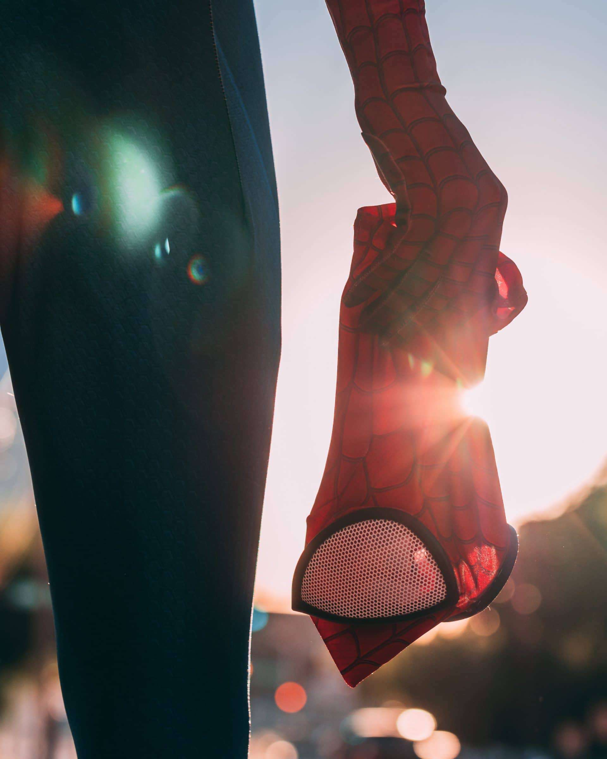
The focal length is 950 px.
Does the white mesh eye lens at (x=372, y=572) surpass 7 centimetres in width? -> yes
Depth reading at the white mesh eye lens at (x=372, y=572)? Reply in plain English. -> I'd estimate 63.4 centimetres.
